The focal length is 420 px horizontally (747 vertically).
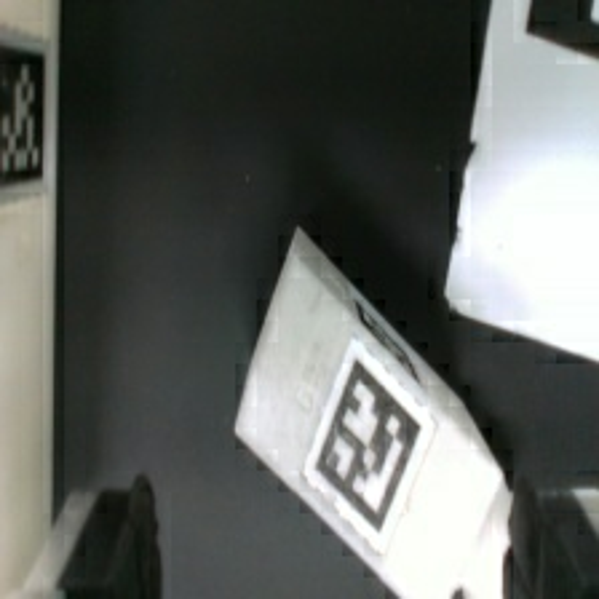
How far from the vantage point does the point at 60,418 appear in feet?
0.460

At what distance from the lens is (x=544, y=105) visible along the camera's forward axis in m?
0.125

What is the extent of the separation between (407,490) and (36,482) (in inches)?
4.43

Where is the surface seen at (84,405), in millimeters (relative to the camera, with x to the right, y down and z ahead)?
(-72, 20, 140)

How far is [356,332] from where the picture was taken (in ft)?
0.341

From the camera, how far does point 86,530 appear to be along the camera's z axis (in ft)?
0.235

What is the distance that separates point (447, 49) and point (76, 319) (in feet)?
0.408

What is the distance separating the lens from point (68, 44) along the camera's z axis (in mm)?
126

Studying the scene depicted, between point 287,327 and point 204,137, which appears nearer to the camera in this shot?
point 287,327

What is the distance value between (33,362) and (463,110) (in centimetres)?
13.5

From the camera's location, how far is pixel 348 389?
0.106 m

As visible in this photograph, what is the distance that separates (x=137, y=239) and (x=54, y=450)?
5.1 cm

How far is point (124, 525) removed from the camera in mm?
73

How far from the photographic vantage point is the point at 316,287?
10.2cm

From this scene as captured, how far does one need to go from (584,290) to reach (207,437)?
0.123 metres

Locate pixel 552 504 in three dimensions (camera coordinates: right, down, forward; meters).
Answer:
(0.044, 0.021, 0.075)

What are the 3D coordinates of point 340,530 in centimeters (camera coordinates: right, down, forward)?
(1.0, 3.5, 11.0)

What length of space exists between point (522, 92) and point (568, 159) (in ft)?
0.060

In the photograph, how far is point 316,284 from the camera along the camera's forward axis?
0.336 feet

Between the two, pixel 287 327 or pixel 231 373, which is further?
pixel 231 373

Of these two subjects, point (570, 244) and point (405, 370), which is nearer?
point (405, 370)
